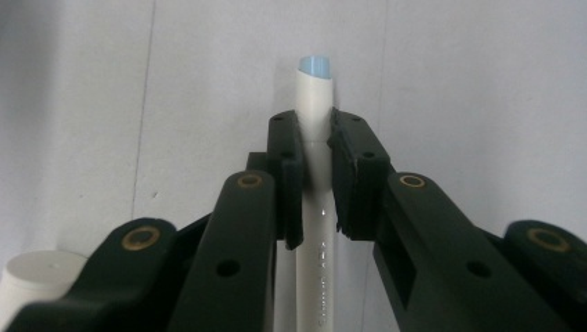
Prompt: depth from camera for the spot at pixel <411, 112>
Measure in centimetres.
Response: 11.4 centimetres.

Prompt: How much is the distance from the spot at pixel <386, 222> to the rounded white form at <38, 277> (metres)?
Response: 0.111 metres.

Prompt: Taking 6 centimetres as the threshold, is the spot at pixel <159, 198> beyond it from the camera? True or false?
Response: True.

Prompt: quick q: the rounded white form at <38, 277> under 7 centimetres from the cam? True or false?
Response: False.

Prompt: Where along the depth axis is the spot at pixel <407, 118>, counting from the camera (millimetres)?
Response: 114 millimetres.

